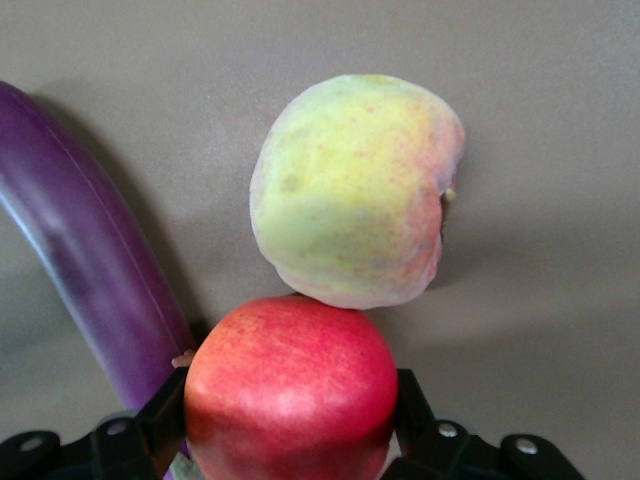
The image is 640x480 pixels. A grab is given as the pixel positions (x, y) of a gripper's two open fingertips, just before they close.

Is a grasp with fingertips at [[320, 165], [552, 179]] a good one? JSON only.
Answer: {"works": false, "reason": "finger_hits_object"}

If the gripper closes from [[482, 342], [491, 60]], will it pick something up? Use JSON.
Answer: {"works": false, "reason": "misses"}

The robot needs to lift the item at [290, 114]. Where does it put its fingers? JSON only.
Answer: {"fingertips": [[342, 328], [360, 57]]}

